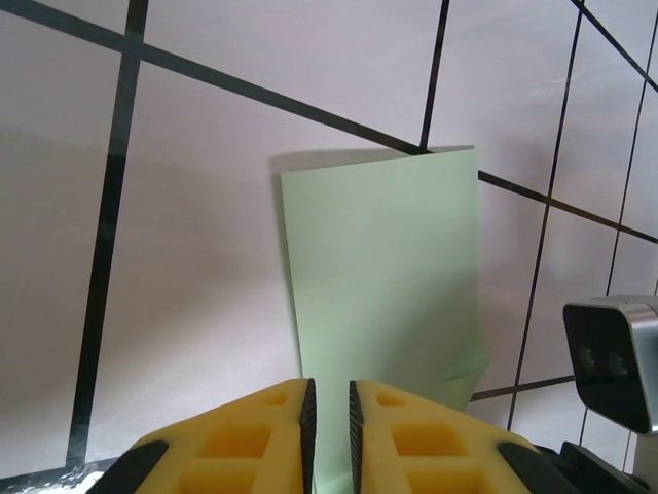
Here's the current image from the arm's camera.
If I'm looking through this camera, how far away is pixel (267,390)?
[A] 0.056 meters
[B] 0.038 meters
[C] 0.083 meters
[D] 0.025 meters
[C]

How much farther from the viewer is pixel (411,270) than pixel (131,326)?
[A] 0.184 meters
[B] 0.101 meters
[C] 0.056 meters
[C]

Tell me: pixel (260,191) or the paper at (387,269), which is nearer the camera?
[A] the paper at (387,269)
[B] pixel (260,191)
[B]

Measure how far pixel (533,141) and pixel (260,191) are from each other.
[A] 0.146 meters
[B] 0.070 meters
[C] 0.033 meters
[A]

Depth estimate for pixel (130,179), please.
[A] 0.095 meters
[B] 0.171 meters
[A]

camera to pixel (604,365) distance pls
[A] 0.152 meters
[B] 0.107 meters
[A]

